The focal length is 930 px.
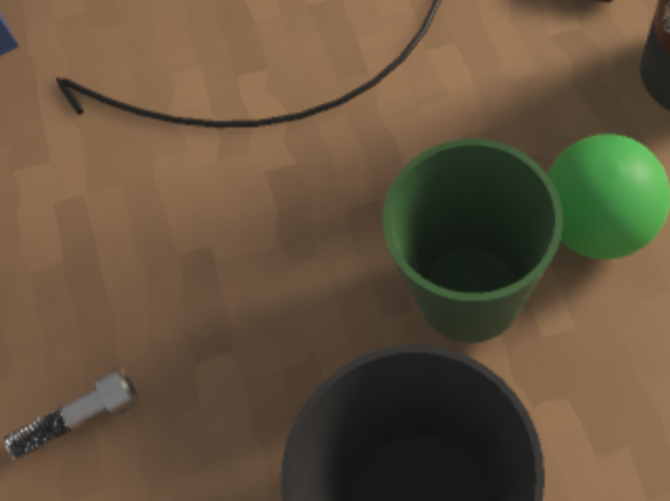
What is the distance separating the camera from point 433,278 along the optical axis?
43.2cm

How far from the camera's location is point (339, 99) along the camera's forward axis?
0.48 metres

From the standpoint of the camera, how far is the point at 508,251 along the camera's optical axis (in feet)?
1.38

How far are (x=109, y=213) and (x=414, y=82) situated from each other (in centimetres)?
16.6

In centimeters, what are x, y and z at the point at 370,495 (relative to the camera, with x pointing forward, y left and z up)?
(39.7, -1.5, -10.3)

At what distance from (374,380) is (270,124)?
0.17 m

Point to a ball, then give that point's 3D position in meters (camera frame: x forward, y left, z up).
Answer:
[610,197], at (0.384, -0.116, 0.022)

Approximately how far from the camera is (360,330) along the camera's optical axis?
16.97 inches

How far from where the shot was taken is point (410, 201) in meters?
0.38

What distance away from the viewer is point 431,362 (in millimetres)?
349

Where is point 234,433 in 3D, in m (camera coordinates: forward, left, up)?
(0.419, 0.043, -0.080)

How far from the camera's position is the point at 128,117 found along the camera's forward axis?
492 millimetres

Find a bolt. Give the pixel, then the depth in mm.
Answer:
[76, 414], 416 mm

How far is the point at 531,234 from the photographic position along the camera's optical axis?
39.0cm
